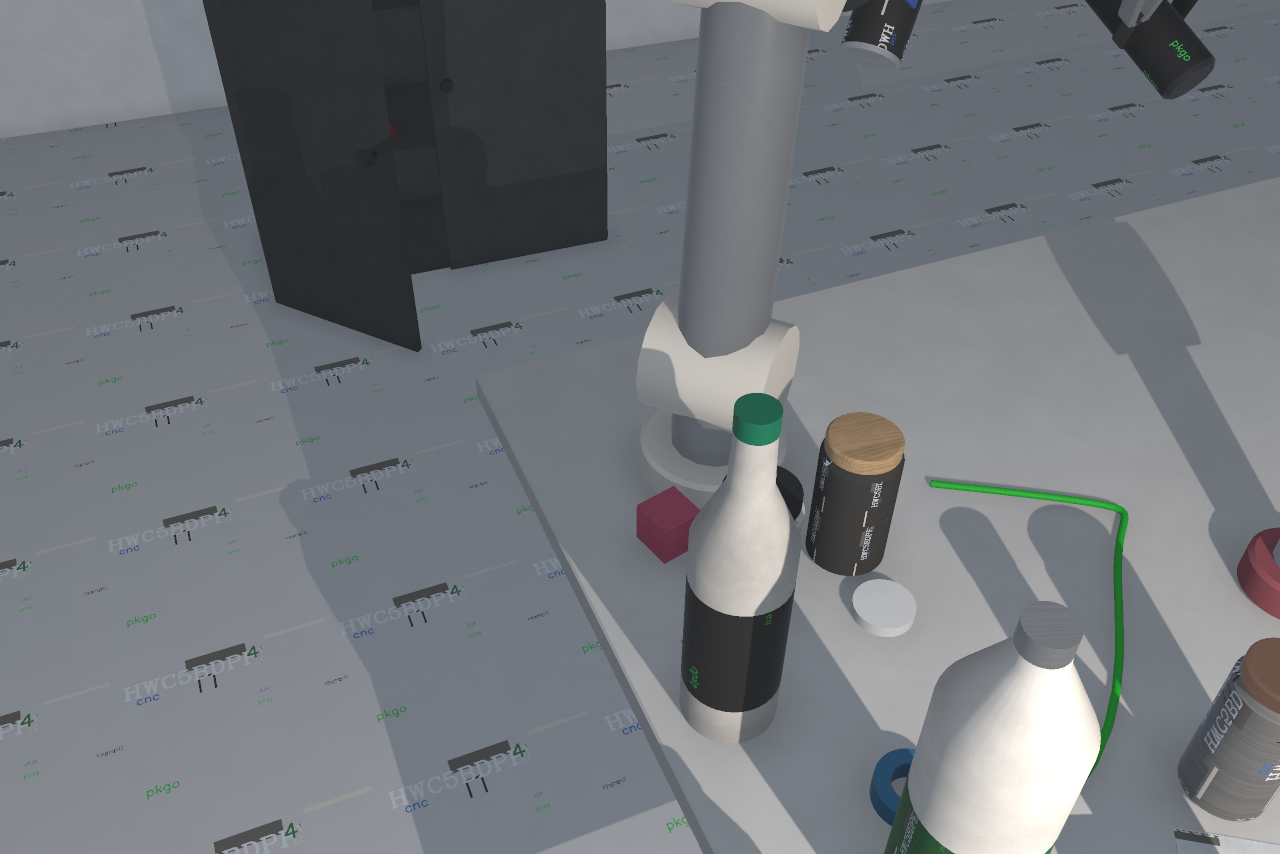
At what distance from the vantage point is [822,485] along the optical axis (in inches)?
37.10

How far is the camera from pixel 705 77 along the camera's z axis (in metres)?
0.839

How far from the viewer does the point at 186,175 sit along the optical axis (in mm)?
2790

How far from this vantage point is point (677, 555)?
3.302 ft

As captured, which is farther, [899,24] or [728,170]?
[899,24]

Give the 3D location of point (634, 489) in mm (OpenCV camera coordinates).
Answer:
(-5, 58, 1070)

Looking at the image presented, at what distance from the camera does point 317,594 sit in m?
1.813

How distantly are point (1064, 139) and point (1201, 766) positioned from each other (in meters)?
2.483

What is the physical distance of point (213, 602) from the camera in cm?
179.9

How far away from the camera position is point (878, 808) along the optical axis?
0.822 meters

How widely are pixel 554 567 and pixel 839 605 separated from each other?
37.25 inches

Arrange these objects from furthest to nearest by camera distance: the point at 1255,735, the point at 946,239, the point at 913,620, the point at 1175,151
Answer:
the point at 1175,151 → the point at 946,239 → the point at 913,620 → the point at 1255,735

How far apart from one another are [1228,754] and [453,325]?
1.801 metres

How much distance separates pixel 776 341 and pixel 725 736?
0.323 meters

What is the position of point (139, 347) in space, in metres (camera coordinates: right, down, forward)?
(-0.995, -0.158, 2.281)

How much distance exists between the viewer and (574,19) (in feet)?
7.320

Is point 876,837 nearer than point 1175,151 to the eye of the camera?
Yes
